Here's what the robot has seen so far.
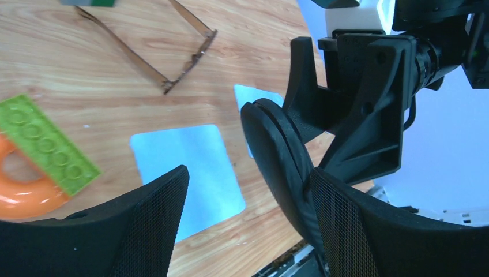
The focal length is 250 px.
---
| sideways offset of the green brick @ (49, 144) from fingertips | 17.8 centimeters to the left. |
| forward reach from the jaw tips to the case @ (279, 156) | 2.3 centimeters. |
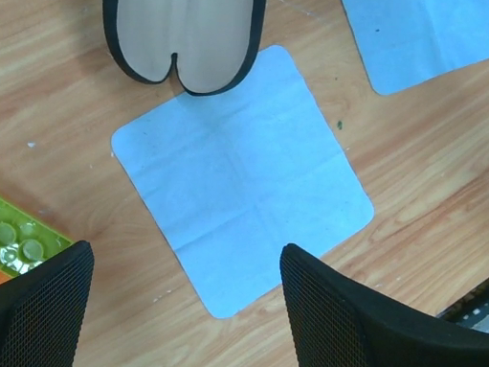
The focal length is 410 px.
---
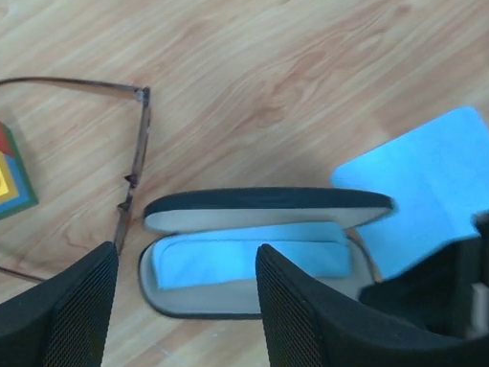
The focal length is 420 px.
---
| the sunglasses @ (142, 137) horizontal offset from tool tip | 3.5 centimeters to the left. |
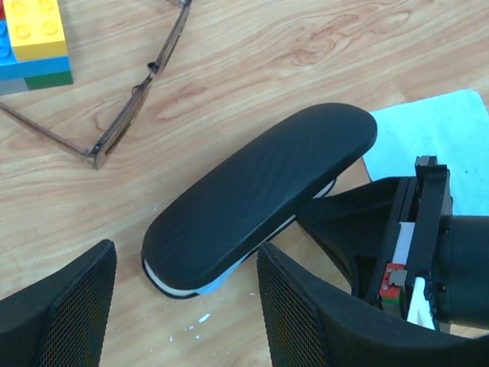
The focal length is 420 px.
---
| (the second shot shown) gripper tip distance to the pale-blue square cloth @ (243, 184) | 12.9 centimeters. |
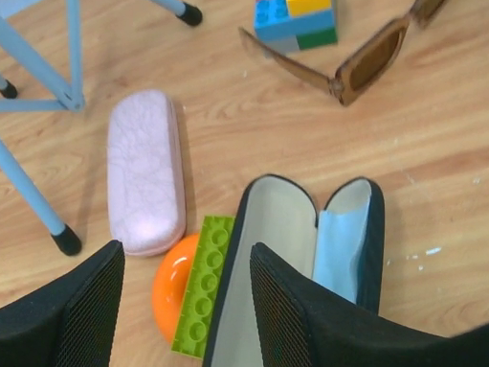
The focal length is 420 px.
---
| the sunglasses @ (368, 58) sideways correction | 12.9 centimeters to the right. |
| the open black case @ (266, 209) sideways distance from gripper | 5.2 centimeters to the right. |
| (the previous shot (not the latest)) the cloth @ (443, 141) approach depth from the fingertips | 18.2 centimeters. |
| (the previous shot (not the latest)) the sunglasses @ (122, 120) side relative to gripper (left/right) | Left. |
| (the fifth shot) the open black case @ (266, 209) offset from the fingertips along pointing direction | 8.8 centimeters. |
